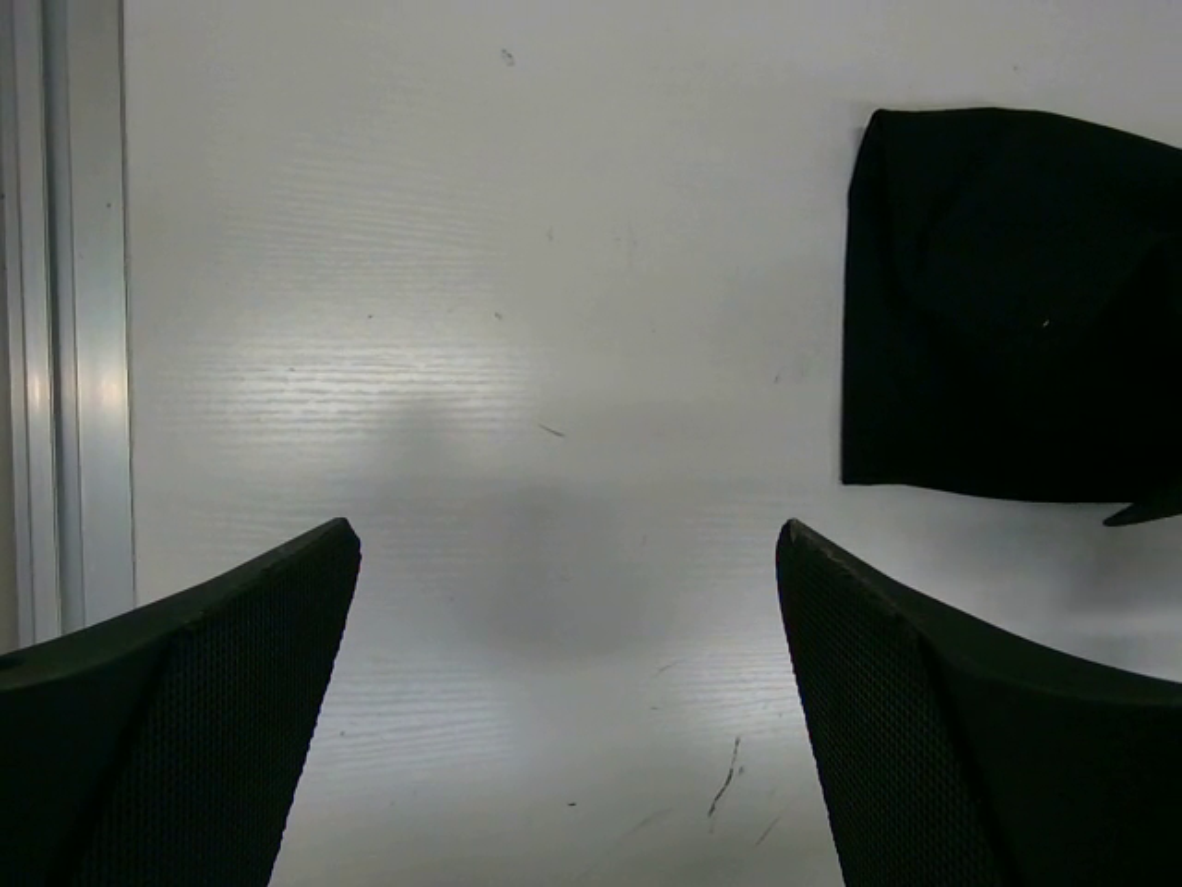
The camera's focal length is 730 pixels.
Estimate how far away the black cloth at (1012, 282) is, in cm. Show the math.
Physical size ≈ 20.5 cm
Opposite edges: (1012, 111), (1012, 498)
Apparent size = 498 − 111 = 387 px
Depth = focal length × physical size / apparent size = 730 × 20.5 / 387 = 38.7 cm
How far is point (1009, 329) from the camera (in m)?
0.386
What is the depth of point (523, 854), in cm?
33.9
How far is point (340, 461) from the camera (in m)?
0.313
